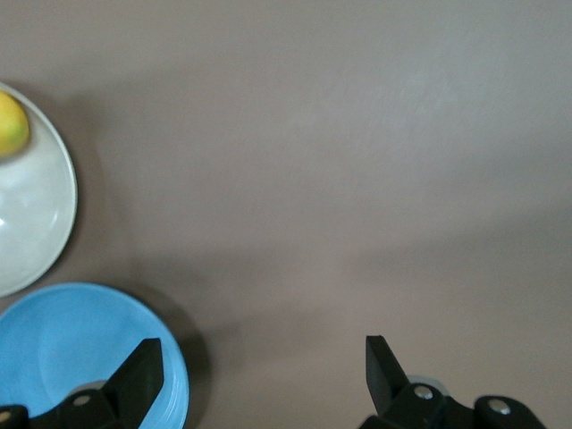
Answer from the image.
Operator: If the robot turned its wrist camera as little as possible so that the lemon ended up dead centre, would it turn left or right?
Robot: left
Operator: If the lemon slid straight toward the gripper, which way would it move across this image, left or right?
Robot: right
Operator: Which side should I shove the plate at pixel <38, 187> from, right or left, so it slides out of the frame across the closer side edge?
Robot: right
